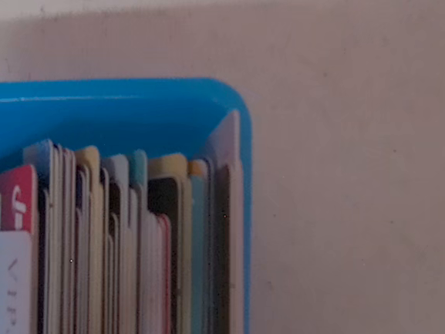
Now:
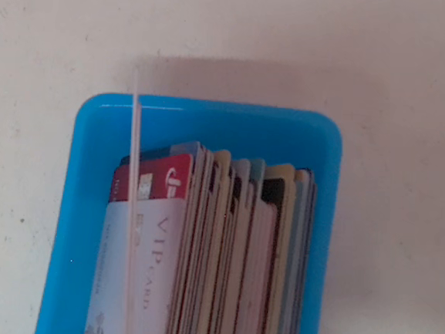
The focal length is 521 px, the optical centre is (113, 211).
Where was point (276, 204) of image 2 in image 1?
moved
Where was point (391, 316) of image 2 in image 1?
[391, 321]
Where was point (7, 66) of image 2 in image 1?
out of view
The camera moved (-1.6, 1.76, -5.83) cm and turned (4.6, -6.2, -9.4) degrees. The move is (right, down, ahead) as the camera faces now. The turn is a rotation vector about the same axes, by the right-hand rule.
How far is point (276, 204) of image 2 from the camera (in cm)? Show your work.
In image 1: it moved, so can't triangulate
Depth by eye ≈ 17.3 cm
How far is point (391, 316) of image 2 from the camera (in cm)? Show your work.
In image 1: (391, 321)
Lens distortion: small, but non-square pixels can throw off triangulation
Depth by eye ≈ 19.3 cm
